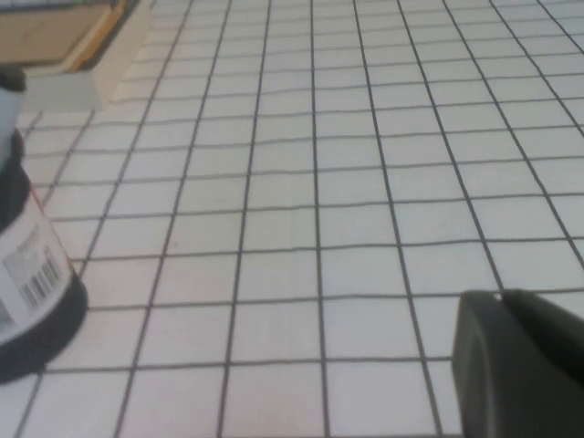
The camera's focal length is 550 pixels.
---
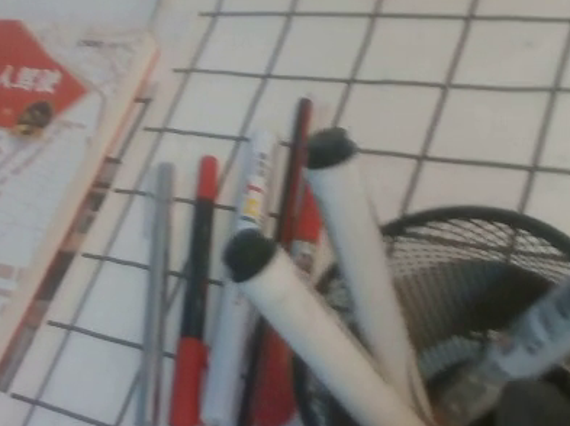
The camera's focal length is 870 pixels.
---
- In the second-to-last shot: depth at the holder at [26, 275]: 10.1 inches
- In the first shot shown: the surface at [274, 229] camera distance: 13.7 inches
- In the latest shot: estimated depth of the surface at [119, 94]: 18.5 inches
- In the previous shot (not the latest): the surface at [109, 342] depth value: 11.5 inches
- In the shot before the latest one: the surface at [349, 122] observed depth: 17.1 inches
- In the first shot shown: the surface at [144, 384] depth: 10.7 inches
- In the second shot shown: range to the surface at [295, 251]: 15.4 inches
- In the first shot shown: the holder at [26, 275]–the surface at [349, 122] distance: 10.5 inches
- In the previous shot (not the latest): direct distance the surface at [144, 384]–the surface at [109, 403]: 0.7 inches
